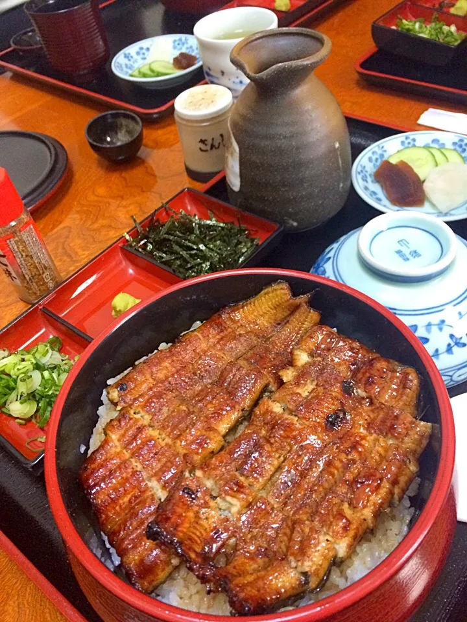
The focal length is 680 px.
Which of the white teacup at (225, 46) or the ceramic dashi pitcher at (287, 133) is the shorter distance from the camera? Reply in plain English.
Between the ceramic dashi pitcher at (287, 133) and the white teacup at (225, 46), the nearer to the camera turns out to be the ceramic dashi pitcher.

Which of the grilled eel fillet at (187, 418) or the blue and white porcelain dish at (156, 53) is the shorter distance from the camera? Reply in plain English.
Between the blue and white porcelain dish at (156, 53) and the grilled eel fillet at (187, 418), the nearer to the camera turns out to be the grilled eel fillet.

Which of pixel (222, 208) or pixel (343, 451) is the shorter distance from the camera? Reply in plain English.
Between pixel (343, 451) and pixel (222, 208), the nearer to the camera turns out to be pixel (343, 451).

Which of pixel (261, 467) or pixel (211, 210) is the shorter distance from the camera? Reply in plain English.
Between pixel (211, 210) and pixel (261, 467), the nearer to the camera turns out to be pixel (261, 467).

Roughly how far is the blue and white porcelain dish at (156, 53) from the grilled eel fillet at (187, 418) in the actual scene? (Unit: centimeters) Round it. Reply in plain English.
A string stretched from the blue and white porcelain dish at (156, 53) to the grilled eel fillet at (187, 418) would measure 49 cm.

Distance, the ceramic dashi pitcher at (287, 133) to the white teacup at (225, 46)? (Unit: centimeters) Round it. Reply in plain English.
Measured in 3D, the distance from the ceramic dashi pitcher at (287, 133) to the white teacup at (225, 46) is 13 cm.

